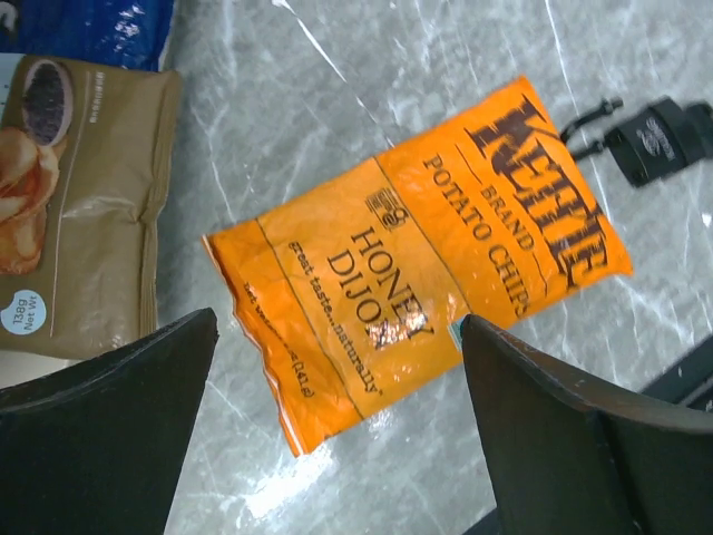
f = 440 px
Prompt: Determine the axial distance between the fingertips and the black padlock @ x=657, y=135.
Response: Roughly 8.0 inches ahead of the tips.

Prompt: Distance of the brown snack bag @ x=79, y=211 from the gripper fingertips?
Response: The fingertips are 8.1 inches from the brown snack bag @ x=79, y=211.

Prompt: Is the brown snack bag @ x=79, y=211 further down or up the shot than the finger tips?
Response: The brown snack bag @ x=79, y=211 is further up in the shot.

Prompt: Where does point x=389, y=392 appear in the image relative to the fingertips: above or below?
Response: Point x=389, y=392 appears below the fingertips in the image.

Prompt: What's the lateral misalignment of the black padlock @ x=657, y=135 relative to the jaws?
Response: 9.0 inches to the right, approximately.

